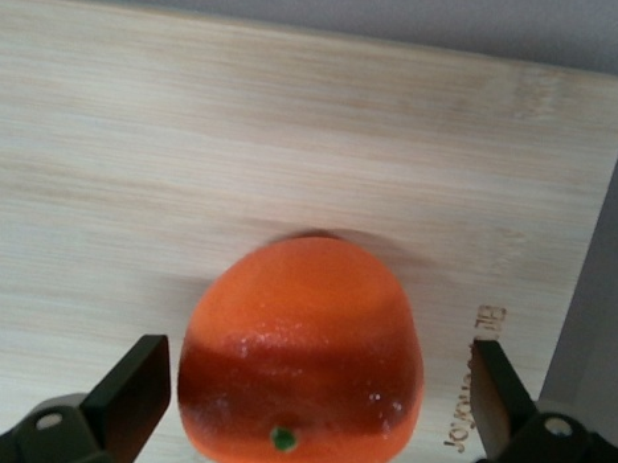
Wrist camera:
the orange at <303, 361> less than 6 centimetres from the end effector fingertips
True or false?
true
